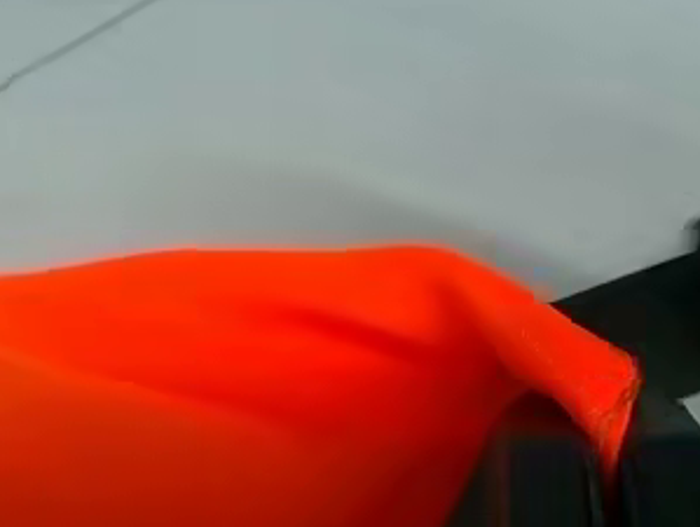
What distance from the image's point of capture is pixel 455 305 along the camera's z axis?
9.9 cm

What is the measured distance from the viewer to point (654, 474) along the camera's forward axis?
0.223 ft

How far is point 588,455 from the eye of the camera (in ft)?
0.234

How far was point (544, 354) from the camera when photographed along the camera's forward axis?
85mm

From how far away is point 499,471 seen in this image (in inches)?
2.76

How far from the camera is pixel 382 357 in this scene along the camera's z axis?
10.4 centimetres

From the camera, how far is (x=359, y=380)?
0.344ft

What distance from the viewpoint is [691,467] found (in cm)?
6.8
